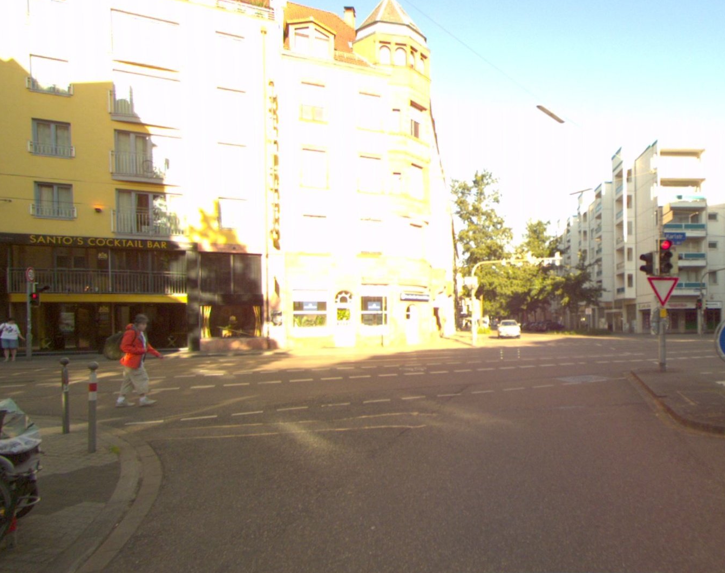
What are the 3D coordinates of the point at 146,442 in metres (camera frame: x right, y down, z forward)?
(-2.90, 2.24, 7.88)

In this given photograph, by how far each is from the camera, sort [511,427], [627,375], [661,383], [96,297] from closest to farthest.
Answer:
1. [511,427]
2. [661,383]
3. [627,375]
4. [96,297]

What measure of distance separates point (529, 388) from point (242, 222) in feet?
66.7

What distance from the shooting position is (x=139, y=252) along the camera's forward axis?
2698 centimetres

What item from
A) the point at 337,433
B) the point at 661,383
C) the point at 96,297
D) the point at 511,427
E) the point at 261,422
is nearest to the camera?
the point at 511,427

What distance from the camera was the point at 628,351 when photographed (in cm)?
1985

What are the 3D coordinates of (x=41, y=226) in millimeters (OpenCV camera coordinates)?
(-13156, -2388, 26142)

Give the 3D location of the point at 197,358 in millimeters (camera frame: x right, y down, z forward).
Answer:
(-6855, 3337, 24411)

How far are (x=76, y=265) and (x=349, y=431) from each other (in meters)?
22.9

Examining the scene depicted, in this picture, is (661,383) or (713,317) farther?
(713,317)

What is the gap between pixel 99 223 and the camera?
26486 millimetres

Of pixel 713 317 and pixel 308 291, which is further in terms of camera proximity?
pixel 713 317

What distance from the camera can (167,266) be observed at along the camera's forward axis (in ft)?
89.5

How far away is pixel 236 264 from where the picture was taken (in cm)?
2774

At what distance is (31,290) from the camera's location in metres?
24.4

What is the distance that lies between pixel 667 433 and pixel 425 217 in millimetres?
25379

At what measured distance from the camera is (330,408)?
30.6 feet

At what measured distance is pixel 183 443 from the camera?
7.45m

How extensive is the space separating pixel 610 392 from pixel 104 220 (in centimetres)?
2424

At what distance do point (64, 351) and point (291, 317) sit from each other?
10078 millimetres

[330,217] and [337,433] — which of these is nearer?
[337,433]

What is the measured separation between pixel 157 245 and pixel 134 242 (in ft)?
2.92

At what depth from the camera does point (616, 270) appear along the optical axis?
4985cm
